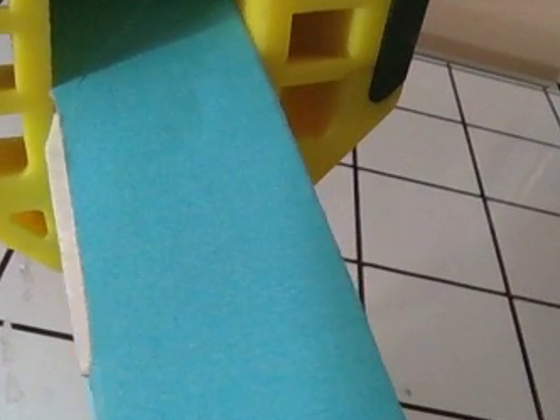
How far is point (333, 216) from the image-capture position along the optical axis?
446 mm

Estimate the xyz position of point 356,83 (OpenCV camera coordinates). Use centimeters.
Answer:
(1.2, -1.9, 10.4)

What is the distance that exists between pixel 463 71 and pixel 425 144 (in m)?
0.154

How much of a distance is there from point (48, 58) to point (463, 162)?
0.486m

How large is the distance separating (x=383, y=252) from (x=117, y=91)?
362 mm

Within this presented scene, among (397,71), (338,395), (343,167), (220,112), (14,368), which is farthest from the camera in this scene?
(343,167)

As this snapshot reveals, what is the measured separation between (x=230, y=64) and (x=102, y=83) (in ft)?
0.055

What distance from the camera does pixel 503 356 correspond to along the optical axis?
0.389 meters

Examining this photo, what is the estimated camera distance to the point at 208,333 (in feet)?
0.212

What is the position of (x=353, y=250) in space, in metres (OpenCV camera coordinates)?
(0.046, 0.026, 0.427)

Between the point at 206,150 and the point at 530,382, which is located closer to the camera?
the point at 206,150

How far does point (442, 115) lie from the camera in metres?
0.585

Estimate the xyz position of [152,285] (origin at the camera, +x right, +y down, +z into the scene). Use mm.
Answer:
(-13, 8, 68)

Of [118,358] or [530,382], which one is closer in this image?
[118,358]

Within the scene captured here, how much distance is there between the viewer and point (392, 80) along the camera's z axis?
106mm

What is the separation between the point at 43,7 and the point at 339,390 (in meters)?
0.056

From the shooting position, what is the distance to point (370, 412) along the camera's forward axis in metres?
0.062

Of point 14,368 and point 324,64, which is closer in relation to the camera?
point 324,64

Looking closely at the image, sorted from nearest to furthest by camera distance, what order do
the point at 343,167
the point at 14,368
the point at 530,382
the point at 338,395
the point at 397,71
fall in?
the point at 338,395
the point at 397,71
the point at 14,368
the point at 530,382
the point at 343,167

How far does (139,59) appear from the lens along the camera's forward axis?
0.088m

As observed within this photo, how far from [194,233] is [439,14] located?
721 mm

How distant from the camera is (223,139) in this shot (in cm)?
8.1

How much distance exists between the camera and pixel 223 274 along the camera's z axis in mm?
69
